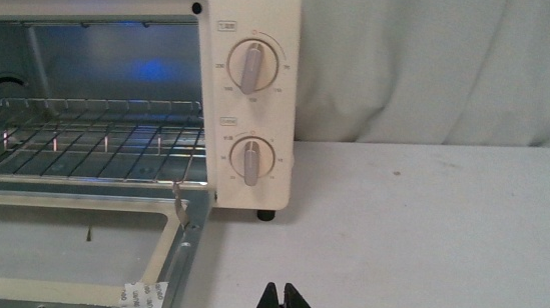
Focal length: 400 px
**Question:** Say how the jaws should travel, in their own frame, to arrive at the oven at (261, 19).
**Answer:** 0.3 inches to the right, 1.7 inches up and 8.9 inches forward

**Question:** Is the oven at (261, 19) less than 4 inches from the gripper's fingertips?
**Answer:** nope

